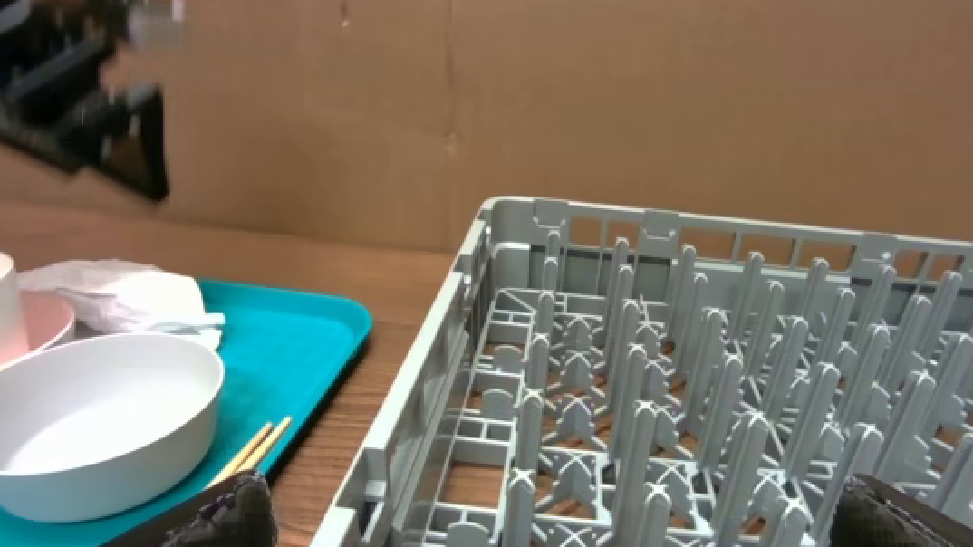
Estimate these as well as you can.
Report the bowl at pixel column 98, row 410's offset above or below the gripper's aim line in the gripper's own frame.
down by 138 millimeters
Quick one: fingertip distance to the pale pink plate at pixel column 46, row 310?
427 millimeters
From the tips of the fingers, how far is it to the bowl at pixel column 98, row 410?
370 millimeters
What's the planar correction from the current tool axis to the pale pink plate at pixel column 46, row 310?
left by 325 millimeters, then down by 96 millimeters
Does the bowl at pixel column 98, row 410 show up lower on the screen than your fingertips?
no
